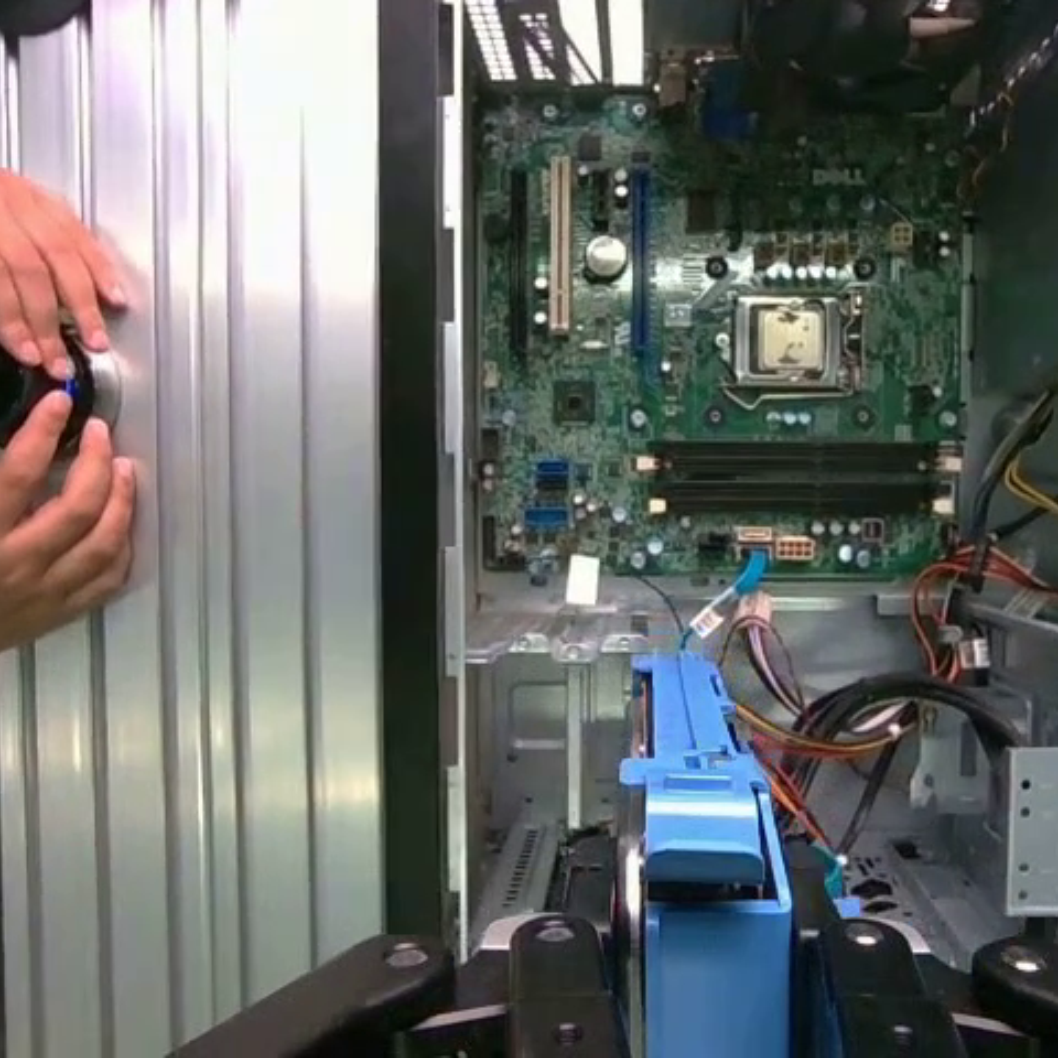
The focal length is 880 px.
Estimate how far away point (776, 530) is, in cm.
44.4
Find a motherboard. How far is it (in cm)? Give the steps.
Location: (721, 309)
Edges: (718, 574), (724, 129)
Span in the image = √((724 - 718)² + (574 - 129)²) = 445 px
True span ≈ 22.6 cm
Depth = focal length · true span / span in the image = 880 · 22.6 / 445 = 44.7 cm
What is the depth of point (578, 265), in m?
0.44
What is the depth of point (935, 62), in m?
0.35
